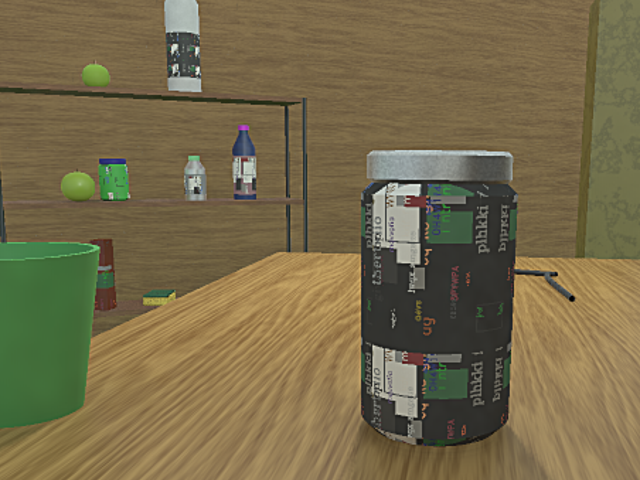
[request] From the camera's point of view, which is nearer: the cup located at column 10, row 327 or the spot at column 341, row 340?
[reply] Closer: the cup located at column 10, row 327
[request] Distance of the spot at column 419, row 414 from the lens? (in centimetres) A rough figure will do.
[reply] It's about 34 cm away.
[request] As seen in the photo, which lies farther from the camera: the spot at column 592, row 224 or the spot at column 509, row 350?
[reply] Looks like the spot at column 592, row 224.
[request] How far apart are the jar located at column 436, row 295 and the cup located at column 10, row 327 in real space, point to point? (in centimetres) A rough figure will do.
[reply] Roughly 21 cm in a straight line.
[request] How far from the camera would you say the spot at column 476, row 295 is? (in centimetres) A rough figure will do.
[reply] The camera is 33 cm from the spot at column 476, row 295.
[request] Along the viewing direction, how far away is the jar located at column 436, row 295? (in centimetres) A rough figure will do.
[reply] Around 33 cm.
[request] What is the Euclidean distance between the spot at column 476, row 295 and the spot at column 592, row 224? (in centimetres) A rough figure will do.
[reply] The distance is about 218 cm.
[request] how far away is the spot at column 509, row 350 from the spot at column 341, row 340
(in centimetres) A rough figure will do.
[reply] About 23 cm, straight-line.
